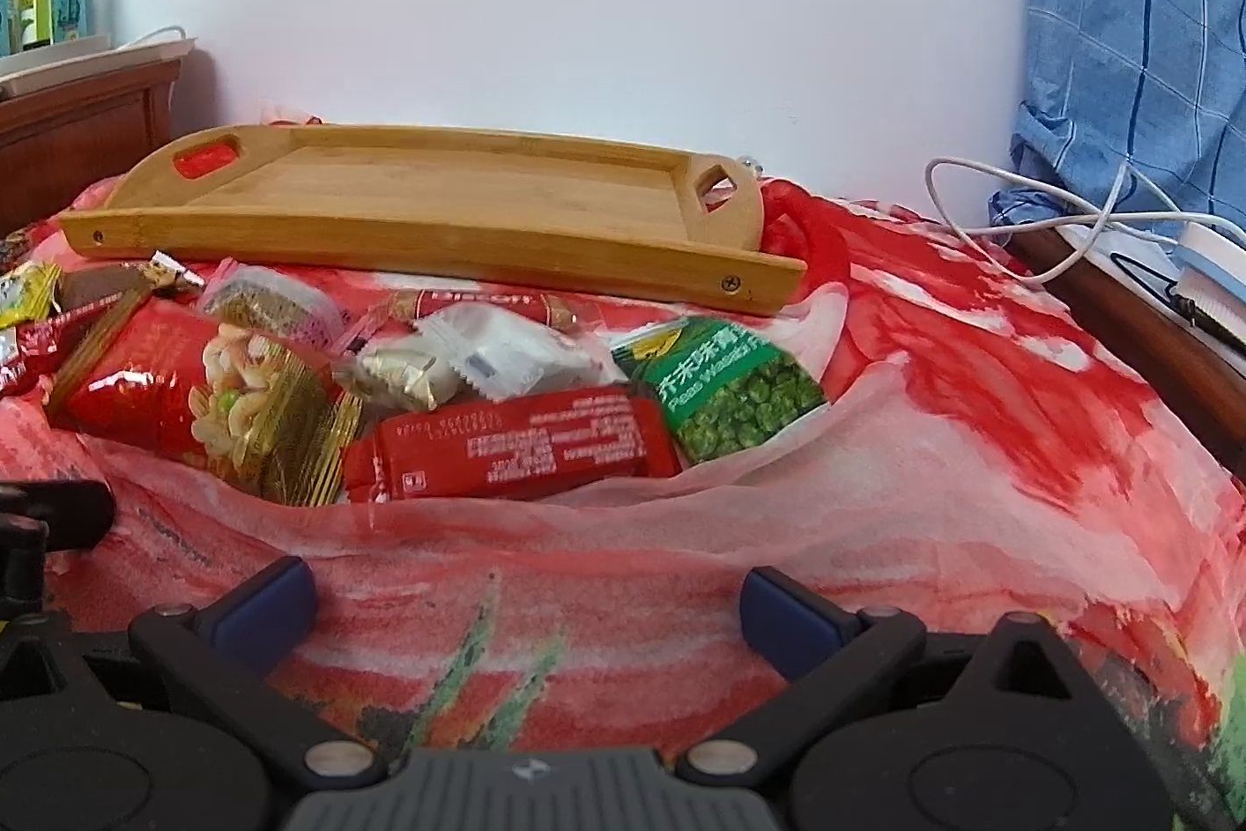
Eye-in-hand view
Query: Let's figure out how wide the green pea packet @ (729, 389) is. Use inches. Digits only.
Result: 1.5
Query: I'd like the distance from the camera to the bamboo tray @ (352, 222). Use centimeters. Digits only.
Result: 26.4
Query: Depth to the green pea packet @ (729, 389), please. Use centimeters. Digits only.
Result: 18.3
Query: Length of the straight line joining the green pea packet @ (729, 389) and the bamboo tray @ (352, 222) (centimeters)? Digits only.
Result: 17.3
